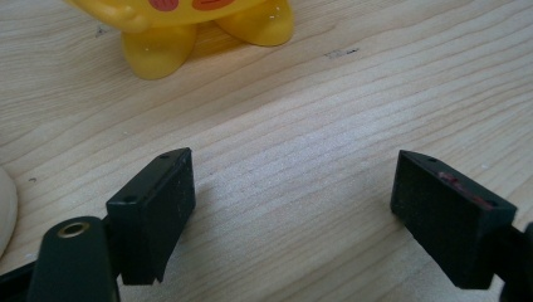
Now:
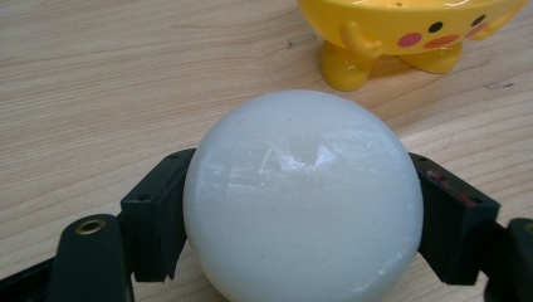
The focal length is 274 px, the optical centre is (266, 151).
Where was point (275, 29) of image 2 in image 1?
[87, 16]
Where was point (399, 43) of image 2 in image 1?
[154, 6]
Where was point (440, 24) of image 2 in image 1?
out of view
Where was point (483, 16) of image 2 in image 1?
out of view
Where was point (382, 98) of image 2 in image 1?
[198, 82]
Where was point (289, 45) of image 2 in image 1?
[98, 33]
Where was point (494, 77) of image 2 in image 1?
[338, 43]
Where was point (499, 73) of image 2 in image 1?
[344, 39]
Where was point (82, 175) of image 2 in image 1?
out of view
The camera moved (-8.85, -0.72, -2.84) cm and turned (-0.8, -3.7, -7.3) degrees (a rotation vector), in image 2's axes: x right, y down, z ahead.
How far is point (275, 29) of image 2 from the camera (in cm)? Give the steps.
Match in image 1: (87, 16)
Lens distortion: small
With the camera's turn undone = (87, 16) rotated by (0.8, 3.7, 7.3) degrees = (128, -4)
Shift in x = 128 - 275 = -147 px
Pixels from centre = 128 - 266 = -138 px
Depth = (focal length * move right - pixels from centre * move ahead) / shift = (274 * (-8.85) - (-138) * (-2.84)) / (-147) = (-2424.9 - 391.92) / (-147) = -2816.82 / (-147) = 19.2 cm
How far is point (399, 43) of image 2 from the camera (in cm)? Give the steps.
Match in image 1: (154, 6)
Lens distortion: small
With the camera's turn undone = (154, 6) rotated by (0.8, 3.7, 7.3) degrees = (192, -8)
Shift in x = 192 - 399 = -207 px
Pixels from centre = 192 - 266 = -74 px
Depth = (focal length * move right - pixels from centre * move ahead) / shift = (274 * (-8.85) - (-74) * (-2.84)) / (-207) = (-2424.9 - 210.16) / (-207) = -2635.06 / (-207) = 12.7 cm
